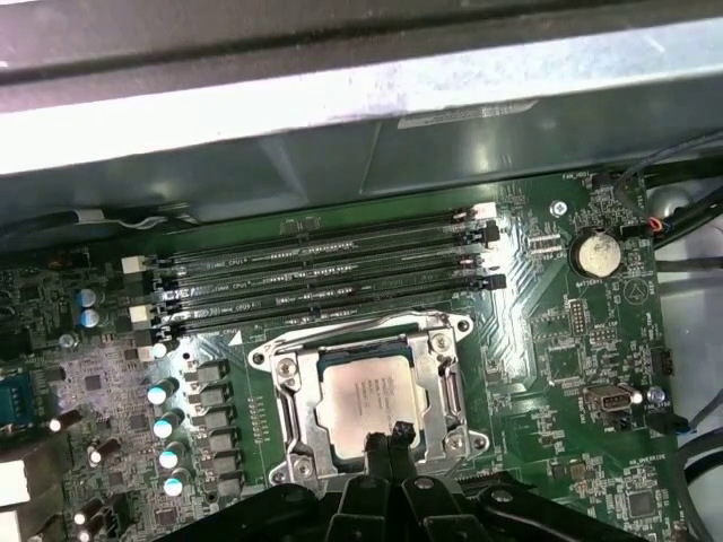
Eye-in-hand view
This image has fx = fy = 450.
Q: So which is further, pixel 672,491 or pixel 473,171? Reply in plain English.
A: Given pixel 672,491 and pixel 473,171, the farther one from the lens is pixel 672,491.
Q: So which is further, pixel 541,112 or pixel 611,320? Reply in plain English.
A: Given pixel 541,112 and pixel 611,320, the farther one from the lens is pixel 611,320.
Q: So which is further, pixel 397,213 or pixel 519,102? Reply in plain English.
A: Given pixel 397,213 and pixel 519,102, the farther one from the lens is pixel 397,213.
